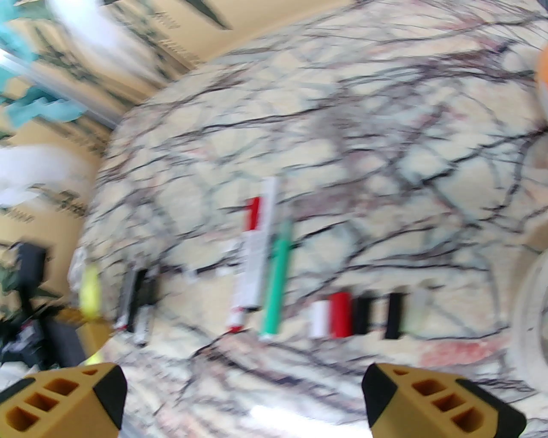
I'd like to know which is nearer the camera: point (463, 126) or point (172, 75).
point (463, 126)
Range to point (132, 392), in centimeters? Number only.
36.4
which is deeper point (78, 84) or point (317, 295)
point (78, 84)
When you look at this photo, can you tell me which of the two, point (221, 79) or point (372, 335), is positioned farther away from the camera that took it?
point (221, 79)
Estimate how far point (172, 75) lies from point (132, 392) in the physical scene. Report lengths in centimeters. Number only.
69.0
